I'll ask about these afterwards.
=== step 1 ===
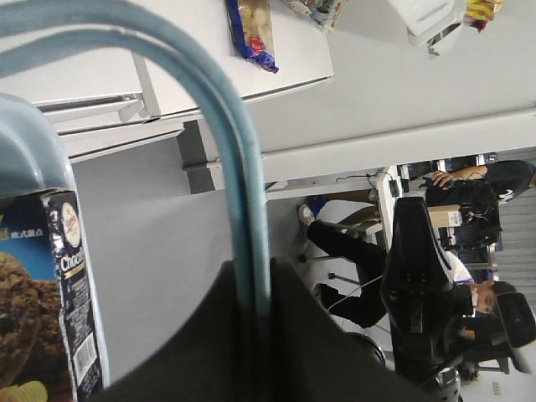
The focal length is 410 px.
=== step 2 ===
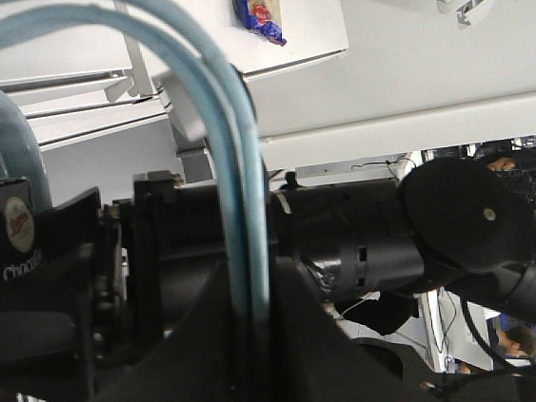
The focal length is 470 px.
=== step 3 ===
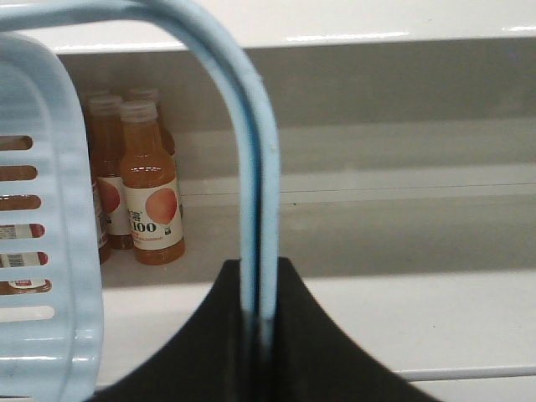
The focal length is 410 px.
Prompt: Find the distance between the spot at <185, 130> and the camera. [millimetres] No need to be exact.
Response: Depth: 650 millimeters.

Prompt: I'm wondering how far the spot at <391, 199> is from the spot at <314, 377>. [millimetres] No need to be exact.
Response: About 615 millimeters.

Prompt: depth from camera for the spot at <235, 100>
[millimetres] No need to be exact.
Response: I'd estimate 90 millimeters.

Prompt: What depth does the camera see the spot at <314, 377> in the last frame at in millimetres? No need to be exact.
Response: The camera is 62 millimeters from the spot at <314, 377> in the last frame.

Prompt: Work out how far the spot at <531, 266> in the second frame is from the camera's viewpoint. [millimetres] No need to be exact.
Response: Its depth is about 247 millimeters.

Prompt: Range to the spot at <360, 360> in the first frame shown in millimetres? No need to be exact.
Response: About 68 millimeters.

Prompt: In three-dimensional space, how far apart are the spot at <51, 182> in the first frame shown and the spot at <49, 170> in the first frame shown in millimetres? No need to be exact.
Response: Best guess: 8 millimeters.

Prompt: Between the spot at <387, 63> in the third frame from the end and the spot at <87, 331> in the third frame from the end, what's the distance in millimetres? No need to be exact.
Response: Around 1200 millimeters.

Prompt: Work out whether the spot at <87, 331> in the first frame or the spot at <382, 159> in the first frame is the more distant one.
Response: I'd go with the spot at <382, 159> in the first frame.

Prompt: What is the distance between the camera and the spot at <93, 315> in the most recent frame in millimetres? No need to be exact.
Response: Its depth is about 241 millimeters.

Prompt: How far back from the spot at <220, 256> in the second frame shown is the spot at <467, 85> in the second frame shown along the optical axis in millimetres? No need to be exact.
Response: 1026 millimeters, approximately.

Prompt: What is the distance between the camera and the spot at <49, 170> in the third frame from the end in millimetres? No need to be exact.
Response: Depth: 252 millimeters.

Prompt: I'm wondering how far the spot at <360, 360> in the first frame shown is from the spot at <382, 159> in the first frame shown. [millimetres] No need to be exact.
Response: Approximately 1339 millimeters.

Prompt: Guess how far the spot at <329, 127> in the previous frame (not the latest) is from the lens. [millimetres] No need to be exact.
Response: 1408 millimeters.

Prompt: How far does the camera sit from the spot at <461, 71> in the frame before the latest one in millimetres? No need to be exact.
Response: 1222 millimeters or so.

